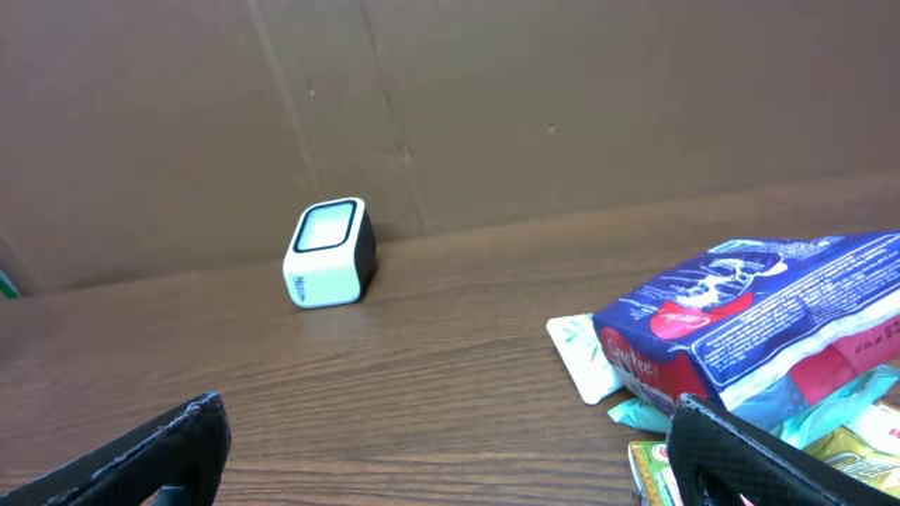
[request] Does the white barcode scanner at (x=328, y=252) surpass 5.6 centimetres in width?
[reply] yep
